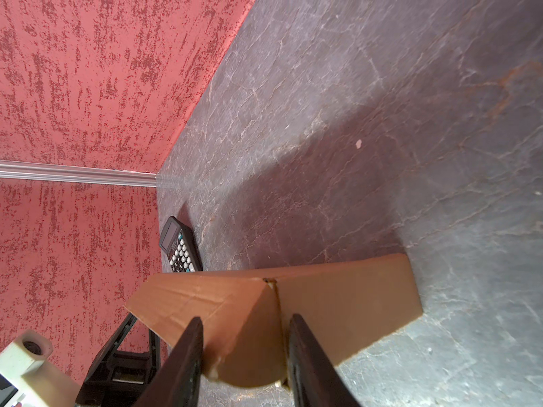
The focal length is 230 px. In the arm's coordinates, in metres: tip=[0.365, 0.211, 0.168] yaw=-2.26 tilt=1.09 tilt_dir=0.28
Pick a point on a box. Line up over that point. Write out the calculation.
Box: at (355, 300)
Where the gripper would land: (244, 327)
Error right in the image ≈ 0.005 m
Error up in the image ≈ -0.003 m
Image right, in the arm's axes = (cos(yaw), sin(yaw)) = (cos(-2.26), sin(-2.26)) = (-0.636, -0.772)
Image up, in the arm's axes = (-sin(yaw), cos(yaw)) = (0.772, -0.636)
Move = error right × image right + error up × image up = 0.005 × (-0.636, -0.772) + (-0.003) × (0.772, -0.636) = (-0.005, -0.002) m
Target = tip + move = (0.365, 0.211) + (-0.005, -0.002) = (0.360, 0.209) m
Length of the move = √((-0.005)² + (-0.002)²) = 0.005 m
Lined up before moving (within 0.02 m)? 0.005 < 0.02, so yes
